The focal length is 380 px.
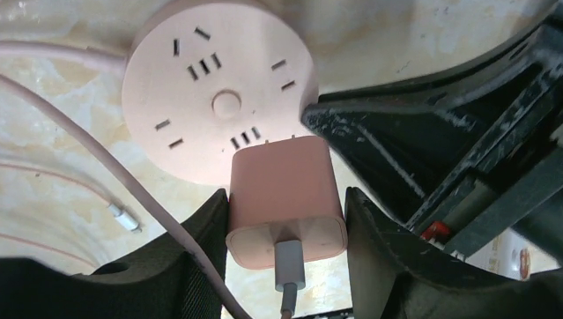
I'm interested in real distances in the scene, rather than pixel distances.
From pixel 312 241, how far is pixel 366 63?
0.139 m

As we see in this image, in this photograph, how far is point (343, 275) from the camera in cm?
33.0

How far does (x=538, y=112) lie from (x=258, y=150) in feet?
0.322

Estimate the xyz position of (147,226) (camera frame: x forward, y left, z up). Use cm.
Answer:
(26.1, 9.0, -4.5)

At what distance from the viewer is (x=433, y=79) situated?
0.161 meters

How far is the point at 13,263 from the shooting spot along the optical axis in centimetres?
3.4

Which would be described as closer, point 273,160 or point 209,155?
point 273,160

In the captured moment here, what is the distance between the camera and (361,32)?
221 mm

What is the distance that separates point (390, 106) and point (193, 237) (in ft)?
0.342

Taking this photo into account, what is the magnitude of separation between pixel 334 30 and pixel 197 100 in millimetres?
89

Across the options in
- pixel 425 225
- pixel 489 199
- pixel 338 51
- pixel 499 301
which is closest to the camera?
pixel 499 301

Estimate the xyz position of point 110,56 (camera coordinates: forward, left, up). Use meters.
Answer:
(0.199, 0.089, 0.054)

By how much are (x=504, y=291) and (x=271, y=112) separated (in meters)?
0.167

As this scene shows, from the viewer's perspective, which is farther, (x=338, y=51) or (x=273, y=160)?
(x=338, y=51)

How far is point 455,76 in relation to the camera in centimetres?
15.6

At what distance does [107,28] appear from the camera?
192 millimetres

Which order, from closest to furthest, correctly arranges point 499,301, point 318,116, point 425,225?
1. point 499,301
2. point 425,225
3. point 318,116

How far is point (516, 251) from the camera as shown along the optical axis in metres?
0.274

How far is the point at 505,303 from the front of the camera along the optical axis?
0.151 ft

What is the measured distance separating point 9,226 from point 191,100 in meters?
0.150

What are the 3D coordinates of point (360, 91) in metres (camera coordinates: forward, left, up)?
(0.184, -0.039, 0.033)

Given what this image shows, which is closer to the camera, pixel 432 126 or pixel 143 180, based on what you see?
pixel 432 126

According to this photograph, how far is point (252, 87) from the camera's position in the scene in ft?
0.636
